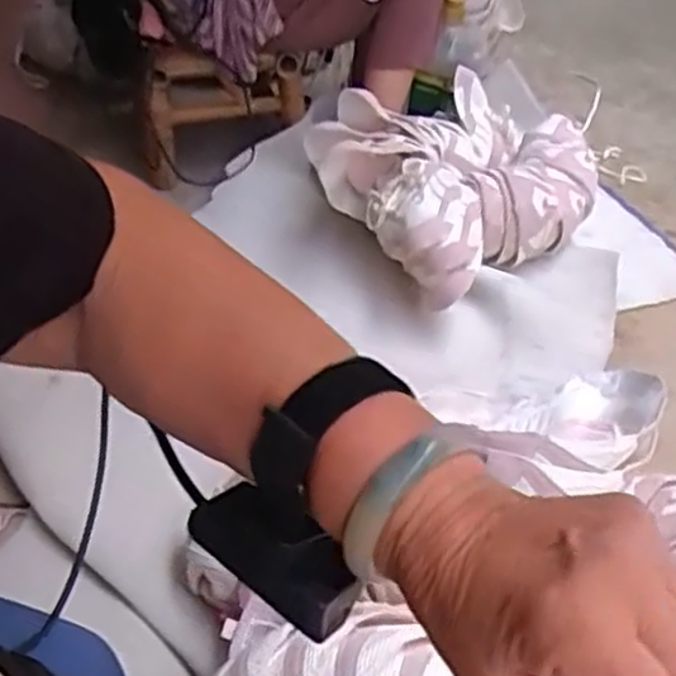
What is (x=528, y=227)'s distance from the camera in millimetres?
1316

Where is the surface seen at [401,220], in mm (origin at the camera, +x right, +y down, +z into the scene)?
(97, -174, 1252)

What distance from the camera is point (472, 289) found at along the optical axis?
1306mm

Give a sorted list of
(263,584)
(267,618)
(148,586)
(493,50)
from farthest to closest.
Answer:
(493,50)
(148,586)
(267,618)
(263,584)

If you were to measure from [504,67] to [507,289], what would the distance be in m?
0.657

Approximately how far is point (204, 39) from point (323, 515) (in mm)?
1267

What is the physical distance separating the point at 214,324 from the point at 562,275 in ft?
3.491

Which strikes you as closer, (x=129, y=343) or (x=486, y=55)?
(x=129, y=343)

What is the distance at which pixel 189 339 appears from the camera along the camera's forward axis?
1.077 ft

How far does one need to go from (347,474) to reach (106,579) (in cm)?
64.7

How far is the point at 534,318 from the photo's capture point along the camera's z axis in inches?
49.83

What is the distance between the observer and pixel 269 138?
1.575 metres

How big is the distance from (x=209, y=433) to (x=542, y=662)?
157 millimetres

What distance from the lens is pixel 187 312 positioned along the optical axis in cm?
33.3

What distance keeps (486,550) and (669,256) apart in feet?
4.368

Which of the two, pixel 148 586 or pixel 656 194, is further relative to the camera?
pixel 656 194

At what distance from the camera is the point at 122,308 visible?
0.332 m

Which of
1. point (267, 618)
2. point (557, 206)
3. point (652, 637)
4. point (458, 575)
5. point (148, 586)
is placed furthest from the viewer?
point (557, 206)

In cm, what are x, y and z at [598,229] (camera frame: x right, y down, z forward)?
(48.2, -20.0, 151.7)

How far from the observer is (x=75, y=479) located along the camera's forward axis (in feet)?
3.402

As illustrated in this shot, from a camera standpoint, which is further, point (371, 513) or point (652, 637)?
point (371, 513)

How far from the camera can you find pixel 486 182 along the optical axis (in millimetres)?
1311

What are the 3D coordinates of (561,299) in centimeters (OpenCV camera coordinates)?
(34.9, -6.0, 127.9)
